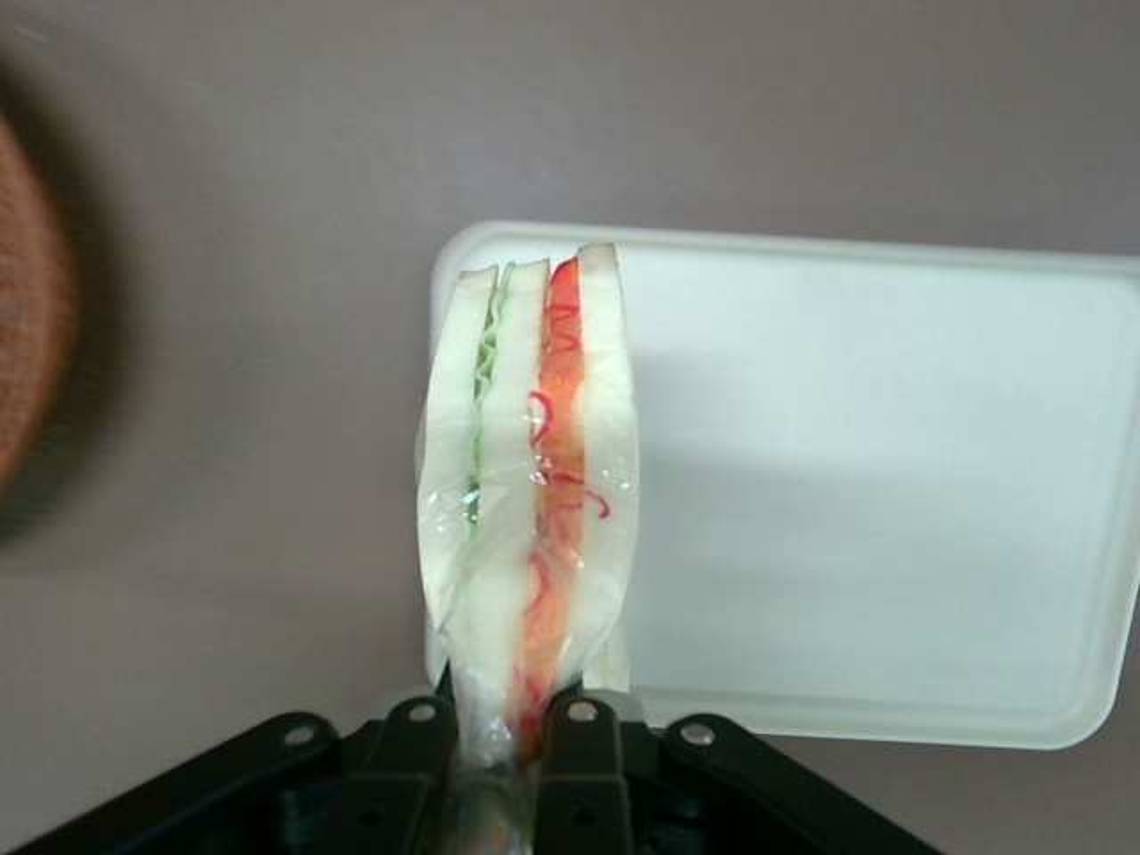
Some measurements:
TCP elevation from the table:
20.9cm
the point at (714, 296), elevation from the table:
0.0cm
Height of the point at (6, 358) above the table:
5.3cm
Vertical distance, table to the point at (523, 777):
25.3cm
